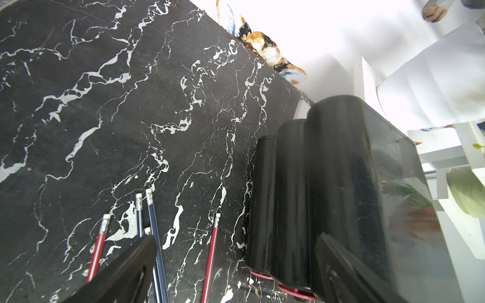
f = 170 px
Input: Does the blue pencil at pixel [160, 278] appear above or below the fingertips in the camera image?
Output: Below
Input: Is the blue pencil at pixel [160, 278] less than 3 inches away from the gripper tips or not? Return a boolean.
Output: False
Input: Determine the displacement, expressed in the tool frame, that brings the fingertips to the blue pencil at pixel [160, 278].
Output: 3.6 inches to the left, then 5.2 inches down, then 2.1 inches forward
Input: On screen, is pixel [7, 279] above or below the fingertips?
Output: Below
